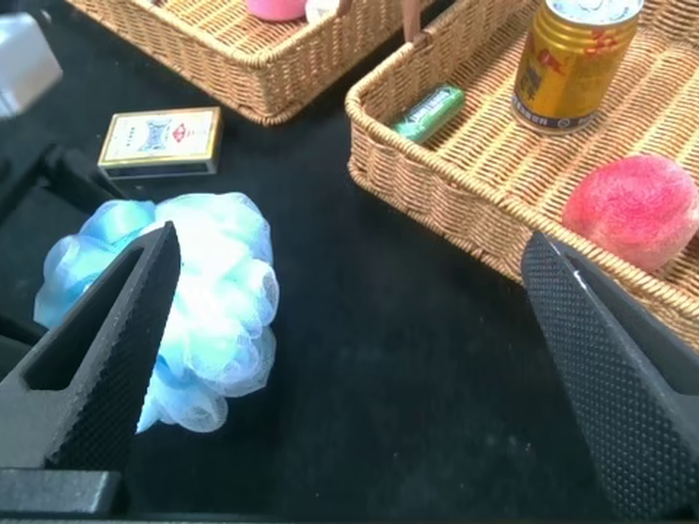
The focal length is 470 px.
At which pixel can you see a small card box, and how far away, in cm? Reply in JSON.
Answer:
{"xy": [160, 137], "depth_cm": 38.6}

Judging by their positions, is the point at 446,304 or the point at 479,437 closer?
the point at 479,437

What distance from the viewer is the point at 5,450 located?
6.4 cm

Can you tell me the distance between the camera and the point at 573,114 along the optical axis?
0.366 metres

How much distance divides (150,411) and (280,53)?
0.894 feet

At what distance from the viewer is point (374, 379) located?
11.57 inches

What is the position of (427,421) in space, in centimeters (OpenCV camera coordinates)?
(4.5, 9.4, 28.0)

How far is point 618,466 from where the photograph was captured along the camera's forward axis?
0.089 m

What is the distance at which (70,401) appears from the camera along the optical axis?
0.239 ft

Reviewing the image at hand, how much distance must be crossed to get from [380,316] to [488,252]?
3.41 inches

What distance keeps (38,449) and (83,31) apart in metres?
0.583

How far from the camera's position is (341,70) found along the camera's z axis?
43.3 cm

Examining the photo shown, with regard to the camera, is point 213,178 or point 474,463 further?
point 213,178

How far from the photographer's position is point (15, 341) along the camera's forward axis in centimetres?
20.1

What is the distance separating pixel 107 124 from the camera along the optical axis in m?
0.423

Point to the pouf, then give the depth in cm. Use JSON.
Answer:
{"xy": [217, 299], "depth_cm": 23.1}

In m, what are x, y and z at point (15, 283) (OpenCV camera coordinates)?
(-0.252, 0.016, 0.336)

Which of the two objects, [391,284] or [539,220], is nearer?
[539,220]

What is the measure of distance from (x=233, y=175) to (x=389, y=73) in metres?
0.146
